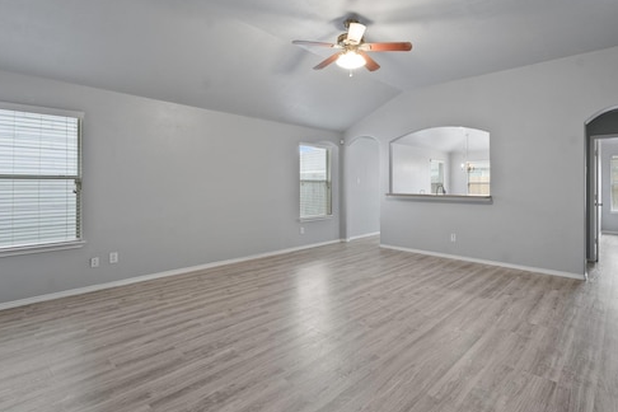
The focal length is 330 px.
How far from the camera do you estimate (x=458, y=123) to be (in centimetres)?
522

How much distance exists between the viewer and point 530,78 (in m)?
4.37

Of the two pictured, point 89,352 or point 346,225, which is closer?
point 89,352

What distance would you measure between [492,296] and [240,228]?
3.88 meters

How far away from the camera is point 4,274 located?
387 cm

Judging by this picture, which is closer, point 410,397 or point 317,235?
point 410,397

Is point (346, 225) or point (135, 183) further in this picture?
point (346, 225)

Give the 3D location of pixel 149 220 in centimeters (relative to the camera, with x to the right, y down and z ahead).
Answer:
(-214, 18, 479)

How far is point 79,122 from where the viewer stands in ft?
13.7

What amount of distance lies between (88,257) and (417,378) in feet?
13.1

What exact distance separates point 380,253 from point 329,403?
4.22 metres

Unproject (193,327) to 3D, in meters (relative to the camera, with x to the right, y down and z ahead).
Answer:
(-1.01, 1.08, 3.20)

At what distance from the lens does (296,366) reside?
2.44 m

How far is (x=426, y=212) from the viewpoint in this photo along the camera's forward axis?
5.81m

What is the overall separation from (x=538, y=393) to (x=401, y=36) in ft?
11.9

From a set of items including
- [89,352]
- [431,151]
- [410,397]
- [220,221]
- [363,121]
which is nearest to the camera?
[410,397]

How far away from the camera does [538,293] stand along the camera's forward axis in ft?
12.1

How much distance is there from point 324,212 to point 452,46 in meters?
4.18

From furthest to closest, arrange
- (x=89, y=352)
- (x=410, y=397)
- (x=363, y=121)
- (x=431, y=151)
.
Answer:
(x=431, y=151) > (x=363, y=121) > (x=89, y=352) > (x=410, y=397)

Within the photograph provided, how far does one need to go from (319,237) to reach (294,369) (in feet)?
15.4

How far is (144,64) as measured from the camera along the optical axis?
13.2 feet

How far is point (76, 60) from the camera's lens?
376 centimetres

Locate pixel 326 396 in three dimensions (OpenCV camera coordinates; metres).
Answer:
(0.12, 1.14, 2.09)
